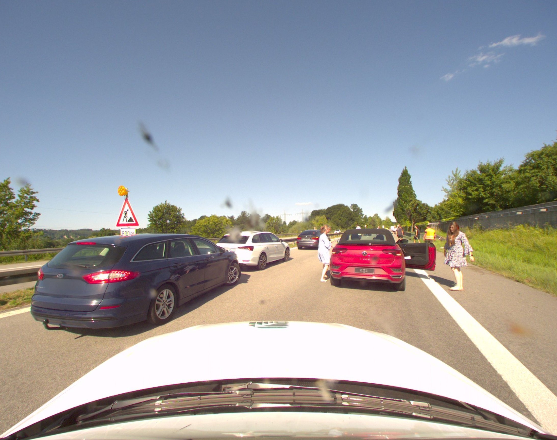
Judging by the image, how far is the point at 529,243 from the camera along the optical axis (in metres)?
13.4

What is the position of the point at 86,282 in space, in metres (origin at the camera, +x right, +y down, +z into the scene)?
(-2.72, 0.87, 3.30)

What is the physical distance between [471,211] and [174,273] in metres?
32.0

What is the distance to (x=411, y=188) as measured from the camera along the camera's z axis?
57052mm

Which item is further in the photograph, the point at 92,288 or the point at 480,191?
the point at 480,191

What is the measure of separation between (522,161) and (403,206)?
1627 inches

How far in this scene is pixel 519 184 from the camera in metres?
17.5

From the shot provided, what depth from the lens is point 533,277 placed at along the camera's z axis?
7.06m

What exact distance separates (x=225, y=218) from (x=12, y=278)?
43.4 meters

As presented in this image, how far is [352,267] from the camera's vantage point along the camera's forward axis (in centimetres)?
600

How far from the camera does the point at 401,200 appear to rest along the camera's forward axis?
189ft

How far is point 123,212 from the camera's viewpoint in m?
8.40

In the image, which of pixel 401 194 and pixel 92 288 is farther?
pixel 401 194

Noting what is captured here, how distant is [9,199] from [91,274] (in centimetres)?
2425

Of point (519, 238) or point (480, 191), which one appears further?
point (480, 191)

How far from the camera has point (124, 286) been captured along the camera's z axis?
10.9 feet

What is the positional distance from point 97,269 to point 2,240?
24438mm

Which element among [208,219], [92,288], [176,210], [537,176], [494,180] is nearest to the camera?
[92,288]

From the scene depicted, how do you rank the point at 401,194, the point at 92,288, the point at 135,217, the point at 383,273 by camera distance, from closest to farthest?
the point at 92,288
the point at 383,273
the point at 135,217
the point at 401,194

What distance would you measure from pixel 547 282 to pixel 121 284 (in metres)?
9.42

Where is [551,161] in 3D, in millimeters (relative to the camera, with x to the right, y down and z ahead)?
(16093, -3373, 15661)

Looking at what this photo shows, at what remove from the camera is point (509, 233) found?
54.1ft

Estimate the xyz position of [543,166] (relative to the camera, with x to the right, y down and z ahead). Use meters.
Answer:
(15.90, -3.15, 15.86)
